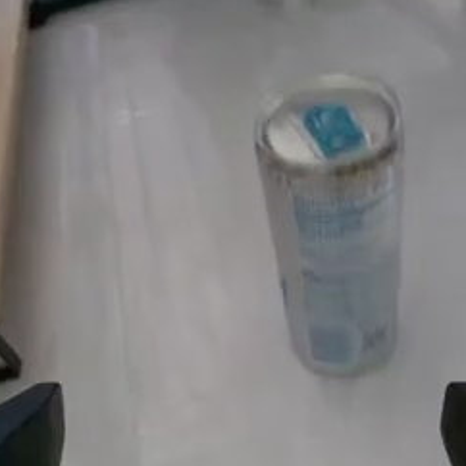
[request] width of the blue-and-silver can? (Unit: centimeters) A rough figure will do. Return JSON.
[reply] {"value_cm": 5}
